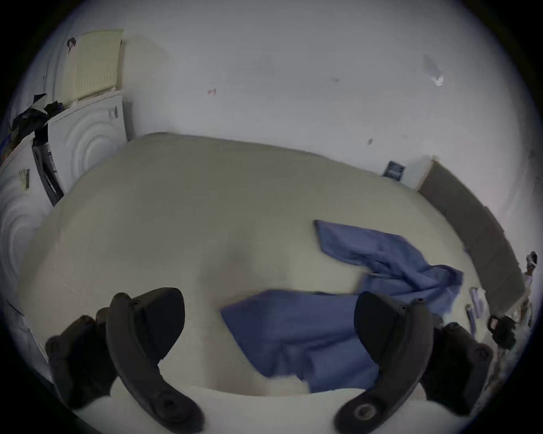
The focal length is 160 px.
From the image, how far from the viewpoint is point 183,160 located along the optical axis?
0.540 meters

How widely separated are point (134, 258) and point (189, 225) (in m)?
0.142

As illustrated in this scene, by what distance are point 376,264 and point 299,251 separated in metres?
0.193

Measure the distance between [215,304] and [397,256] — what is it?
0.454 m

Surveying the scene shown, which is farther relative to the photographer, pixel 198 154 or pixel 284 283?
pixel 198 154

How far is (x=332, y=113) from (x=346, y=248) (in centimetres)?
77.6

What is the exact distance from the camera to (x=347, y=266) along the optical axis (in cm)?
32.2

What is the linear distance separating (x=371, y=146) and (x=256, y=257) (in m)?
1.003

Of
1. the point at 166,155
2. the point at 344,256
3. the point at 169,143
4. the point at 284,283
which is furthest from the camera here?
the point at 169,143

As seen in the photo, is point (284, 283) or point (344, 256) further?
point (344, 256)

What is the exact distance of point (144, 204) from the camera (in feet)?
1.105

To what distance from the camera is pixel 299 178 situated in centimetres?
58.4

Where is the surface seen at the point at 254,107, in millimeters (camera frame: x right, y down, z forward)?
(-91, -593, 732)

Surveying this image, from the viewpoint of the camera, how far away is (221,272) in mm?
266

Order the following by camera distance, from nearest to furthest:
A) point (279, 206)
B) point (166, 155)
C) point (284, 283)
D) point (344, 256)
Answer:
point (284, 283), point (344, 256), point (279, 206), point (166, 155)

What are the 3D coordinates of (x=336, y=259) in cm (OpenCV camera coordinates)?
(14.4, 9.3, 33.1)

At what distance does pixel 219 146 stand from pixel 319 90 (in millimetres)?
604

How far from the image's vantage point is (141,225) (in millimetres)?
291

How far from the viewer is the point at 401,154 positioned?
83.4 centimetres

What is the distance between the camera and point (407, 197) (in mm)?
738

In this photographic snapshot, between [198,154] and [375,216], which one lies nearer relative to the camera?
[375,216]

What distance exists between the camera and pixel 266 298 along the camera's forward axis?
0.244 metres

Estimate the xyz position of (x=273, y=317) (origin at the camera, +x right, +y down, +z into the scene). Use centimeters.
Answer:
(0.3, 15.6, 22.0)
